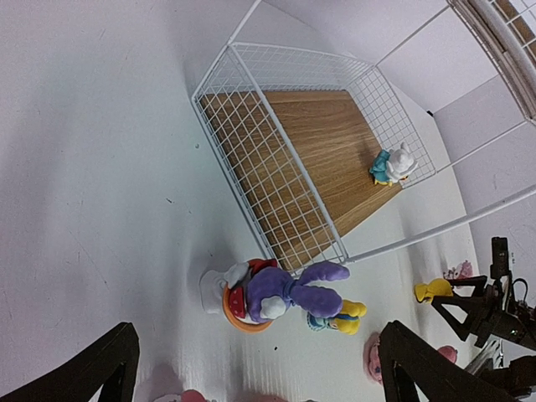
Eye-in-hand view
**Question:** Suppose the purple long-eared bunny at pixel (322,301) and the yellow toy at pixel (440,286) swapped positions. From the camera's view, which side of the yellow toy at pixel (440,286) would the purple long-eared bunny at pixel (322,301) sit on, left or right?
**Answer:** right

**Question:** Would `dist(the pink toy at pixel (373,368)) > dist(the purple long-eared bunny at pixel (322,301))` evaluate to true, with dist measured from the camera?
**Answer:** yes

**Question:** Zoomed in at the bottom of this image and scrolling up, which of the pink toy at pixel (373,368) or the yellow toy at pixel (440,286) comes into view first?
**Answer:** the pink toy

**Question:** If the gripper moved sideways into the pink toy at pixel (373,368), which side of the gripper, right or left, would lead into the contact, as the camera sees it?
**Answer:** right

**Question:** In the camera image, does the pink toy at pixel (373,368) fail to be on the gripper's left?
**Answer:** yes

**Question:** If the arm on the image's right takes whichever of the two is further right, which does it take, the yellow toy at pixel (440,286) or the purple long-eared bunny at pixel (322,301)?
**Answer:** the yellow toy

